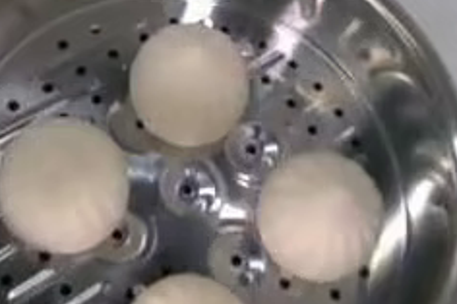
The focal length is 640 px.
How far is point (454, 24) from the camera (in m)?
0.66
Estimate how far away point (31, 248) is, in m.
0.36
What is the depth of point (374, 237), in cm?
36.4
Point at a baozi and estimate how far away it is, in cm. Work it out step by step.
Pixel: (188, 84)
Endpoints: (128, 85), (250, 85)
Size in the image = 250 - 128 = 122 px
Actual size ≈ 7.4 cm
Depth = focal length * actual size / size in the image = 640 * 7.4 / 122 = 38.8 cm
